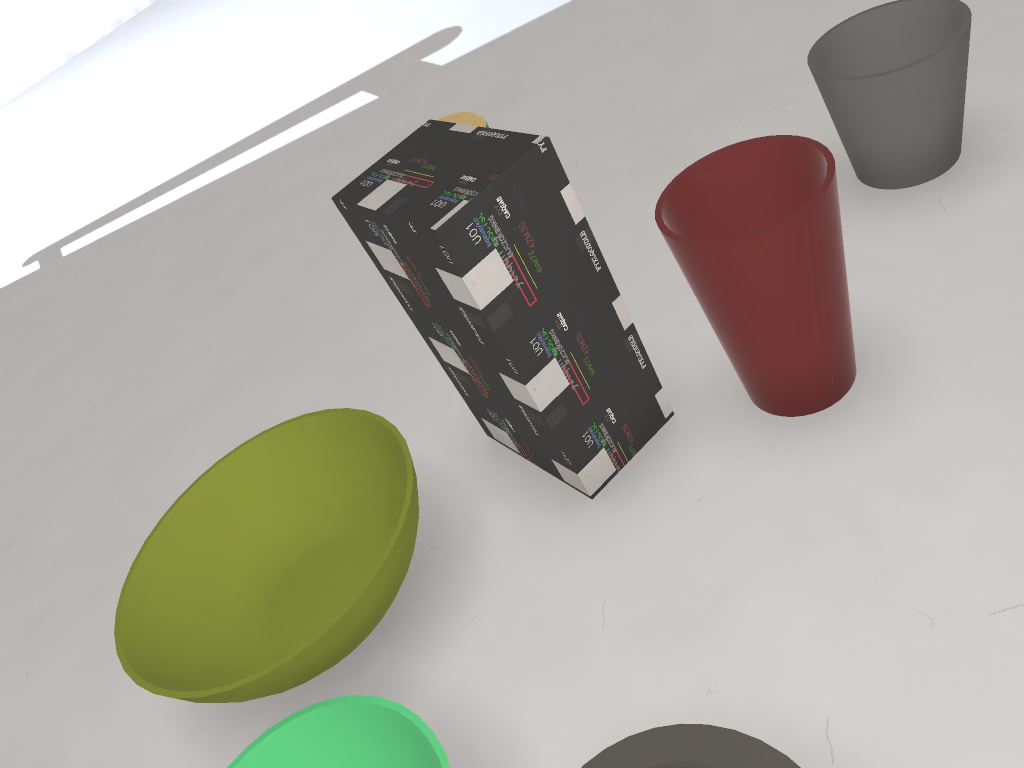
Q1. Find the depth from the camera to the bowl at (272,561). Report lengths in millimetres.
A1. The camera is separated from the bowl at (272,561) by 485 mm.

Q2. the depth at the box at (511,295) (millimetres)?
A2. The estimated depth of the box at (511,295) from the camera is 358 mm.

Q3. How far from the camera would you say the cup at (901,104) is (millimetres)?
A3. From where the picture was taken, the cup at (901,104) is about 450 mm away.

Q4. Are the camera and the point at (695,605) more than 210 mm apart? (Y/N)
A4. Y.

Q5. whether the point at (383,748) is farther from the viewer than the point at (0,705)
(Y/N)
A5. N.

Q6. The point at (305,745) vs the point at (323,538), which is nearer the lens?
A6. Of the point at (305,745) and the point at (323,538), the camera is closer to the point at (305,745).

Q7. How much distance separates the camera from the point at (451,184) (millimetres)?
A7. The point at (451,184) lies at roughly 350 mm from the camera.

